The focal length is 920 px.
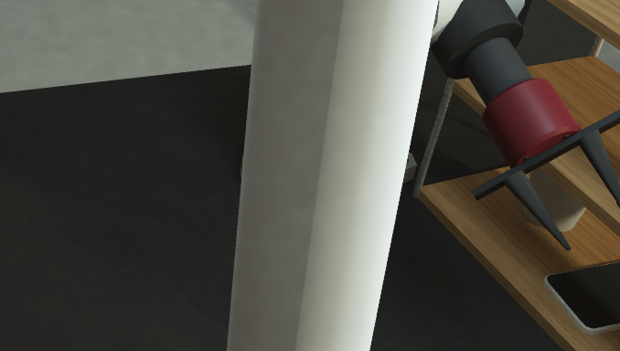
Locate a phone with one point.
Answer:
[612,295]

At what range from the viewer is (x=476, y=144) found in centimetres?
113.4

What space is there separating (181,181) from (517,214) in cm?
36.6

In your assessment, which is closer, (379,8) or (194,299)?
(379,8)

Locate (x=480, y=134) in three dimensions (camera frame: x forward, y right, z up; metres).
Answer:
(1.155, 0.212, 0.051)

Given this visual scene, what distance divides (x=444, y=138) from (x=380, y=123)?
0.825 metres

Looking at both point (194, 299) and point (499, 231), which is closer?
point (194, 299)

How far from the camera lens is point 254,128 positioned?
0.337 m

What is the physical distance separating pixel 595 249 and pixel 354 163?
0.728 metres

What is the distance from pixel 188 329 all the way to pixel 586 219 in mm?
476

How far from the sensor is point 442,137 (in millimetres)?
1134

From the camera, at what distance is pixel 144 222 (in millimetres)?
909

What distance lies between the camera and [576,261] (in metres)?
0.966

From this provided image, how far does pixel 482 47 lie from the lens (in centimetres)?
73.9

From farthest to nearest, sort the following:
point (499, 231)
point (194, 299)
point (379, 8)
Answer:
point (499, 231), point (194, 299), point (379, 8)

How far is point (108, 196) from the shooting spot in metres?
0.930

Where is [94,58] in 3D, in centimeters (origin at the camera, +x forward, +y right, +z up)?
(271.9, -63.7, 34.5)

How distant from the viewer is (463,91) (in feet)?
3.046
